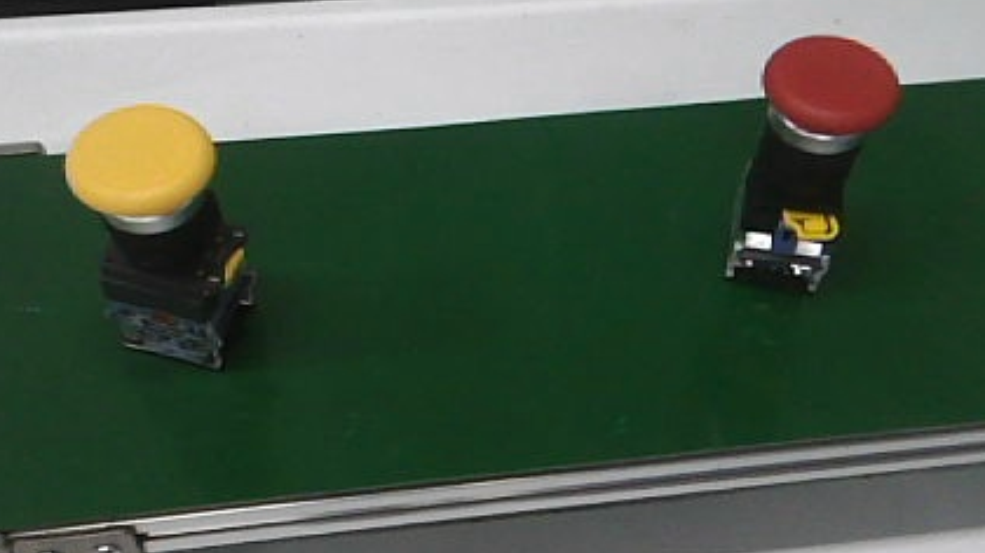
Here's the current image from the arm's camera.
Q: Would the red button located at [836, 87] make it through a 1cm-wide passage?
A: No.
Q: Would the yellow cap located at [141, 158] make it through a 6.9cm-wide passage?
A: Yes.
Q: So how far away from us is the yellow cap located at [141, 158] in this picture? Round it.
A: Around 30cm.
